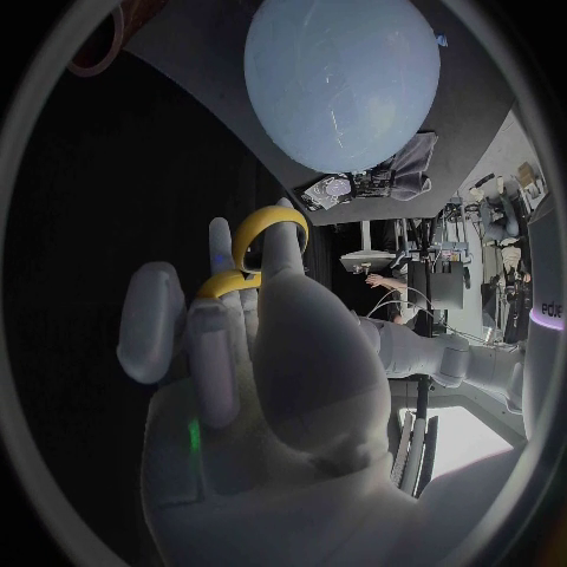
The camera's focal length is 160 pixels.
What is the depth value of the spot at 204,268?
58.8 cm

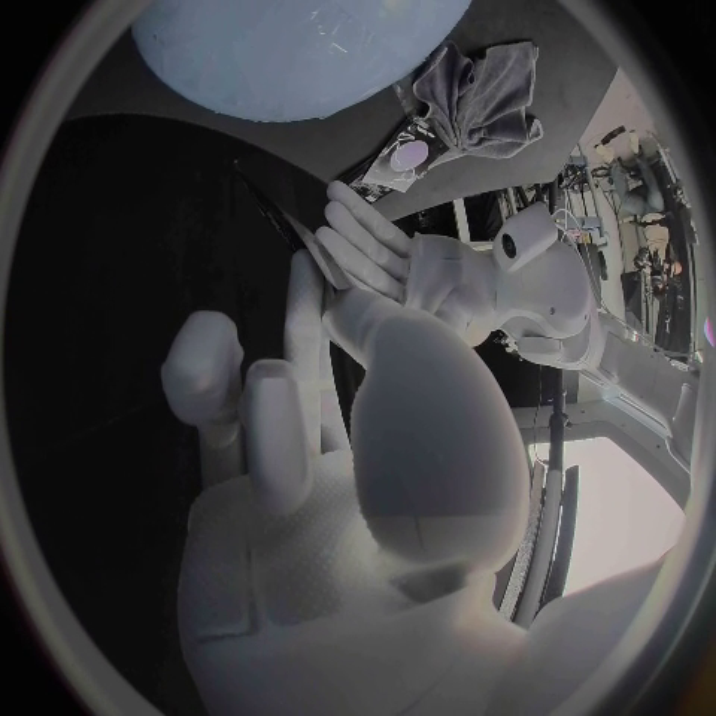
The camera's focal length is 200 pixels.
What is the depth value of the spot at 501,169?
34.8 cm

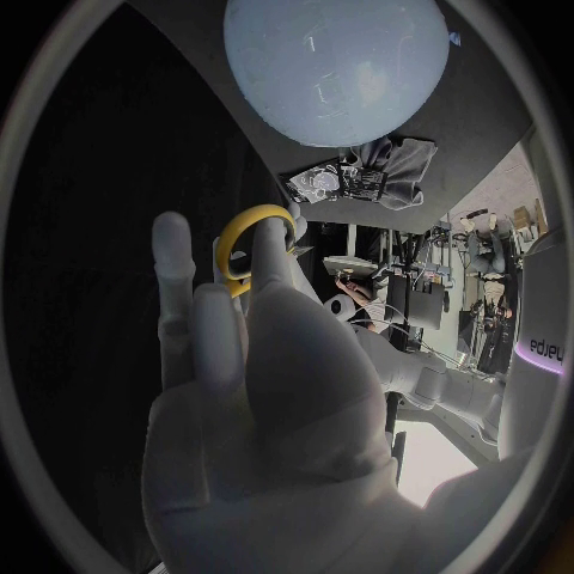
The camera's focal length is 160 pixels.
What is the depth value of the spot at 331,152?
32.7 cm

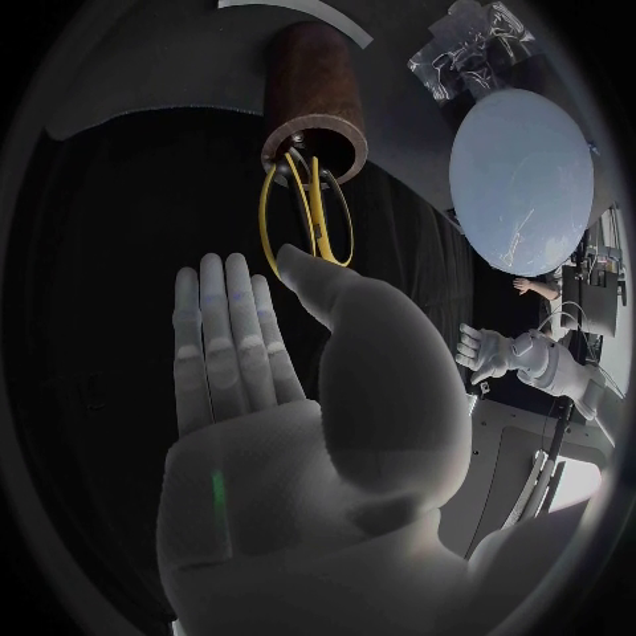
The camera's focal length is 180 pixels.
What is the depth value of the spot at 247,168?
46.3 cm

